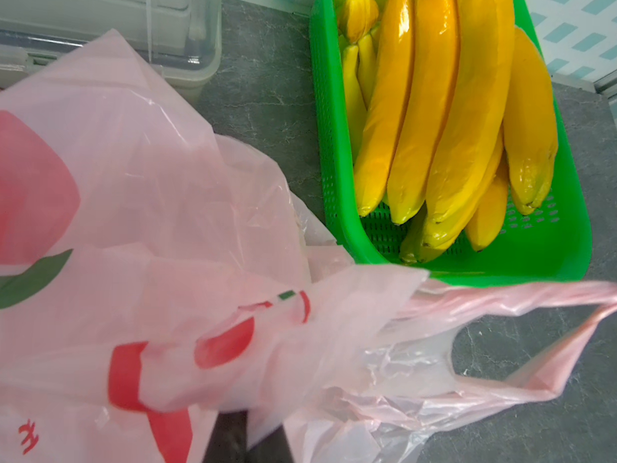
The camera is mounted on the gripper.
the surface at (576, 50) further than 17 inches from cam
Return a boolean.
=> true
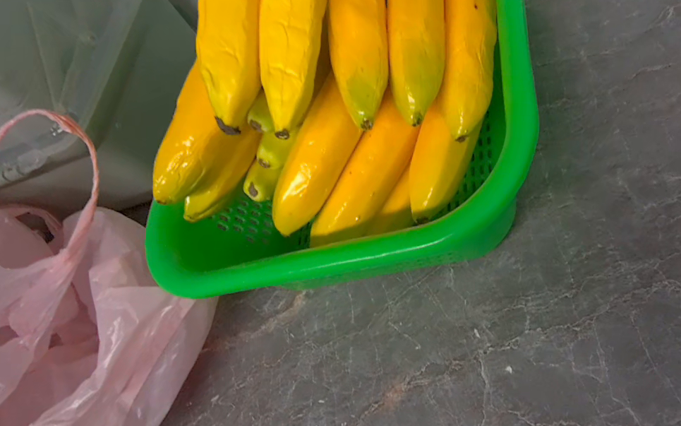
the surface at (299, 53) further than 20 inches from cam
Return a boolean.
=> false
